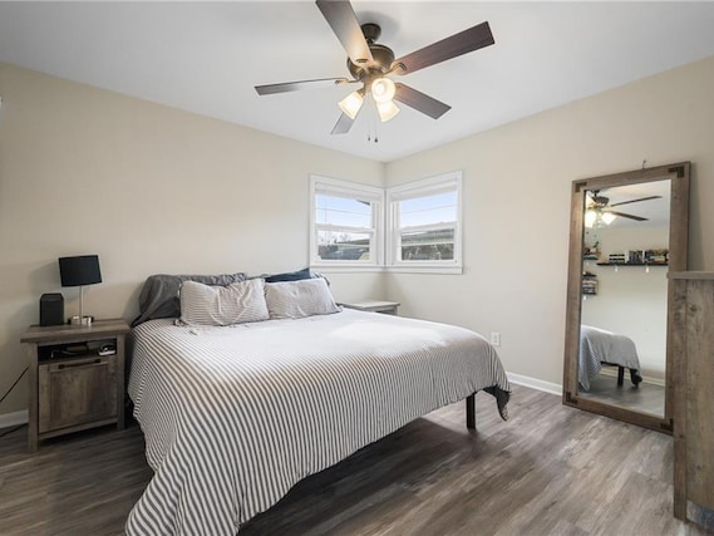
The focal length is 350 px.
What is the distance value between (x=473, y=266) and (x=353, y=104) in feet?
7.18

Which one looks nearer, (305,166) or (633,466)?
(633,466)

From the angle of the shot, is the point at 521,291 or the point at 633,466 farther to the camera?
the point at 521,291

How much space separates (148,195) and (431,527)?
3.02m

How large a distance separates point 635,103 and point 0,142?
450cm

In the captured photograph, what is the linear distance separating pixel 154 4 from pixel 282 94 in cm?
105

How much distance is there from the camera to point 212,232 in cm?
321

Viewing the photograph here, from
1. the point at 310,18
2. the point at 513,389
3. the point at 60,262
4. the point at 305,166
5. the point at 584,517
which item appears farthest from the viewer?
the point at 305,166

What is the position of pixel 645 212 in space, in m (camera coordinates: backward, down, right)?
(-2.55, -0.40, 2.09)

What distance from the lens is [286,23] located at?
195 cm

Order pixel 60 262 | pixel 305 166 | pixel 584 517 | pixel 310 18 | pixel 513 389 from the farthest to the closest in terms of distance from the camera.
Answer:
pixel 305 166
pixel 513 389
pixel 60 262
pixel 310 18
pixel 584 517

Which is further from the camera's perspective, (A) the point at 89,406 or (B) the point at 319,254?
(B) the point at 319,254

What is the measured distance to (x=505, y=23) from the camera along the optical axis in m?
1.96

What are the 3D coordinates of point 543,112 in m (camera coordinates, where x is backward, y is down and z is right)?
(-3.08, -1.37, 1.64)

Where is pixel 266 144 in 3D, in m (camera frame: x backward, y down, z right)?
(-3.56, -1.27, -0.94)

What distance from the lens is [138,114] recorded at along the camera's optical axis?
2.82m

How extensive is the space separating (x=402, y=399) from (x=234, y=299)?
1.52m

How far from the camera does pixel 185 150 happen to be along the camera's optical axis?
9.99 ft

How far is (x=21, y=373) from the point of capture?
238cm

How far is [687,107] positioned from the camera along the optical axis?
238 centimetres

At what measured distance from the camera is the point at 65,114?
8.26 feet

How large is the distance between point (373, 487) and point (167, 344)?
1.34m

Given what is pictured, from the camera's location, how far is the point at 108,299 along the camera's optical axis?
2.68m
